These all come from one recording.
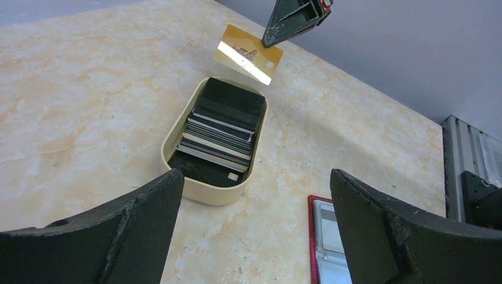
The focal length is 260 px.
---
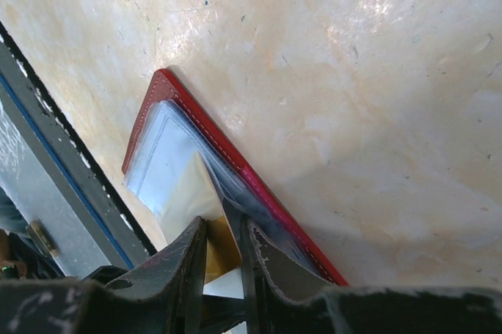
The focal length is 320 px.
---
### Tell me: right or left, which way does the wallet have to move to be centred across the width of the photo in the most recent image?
Right

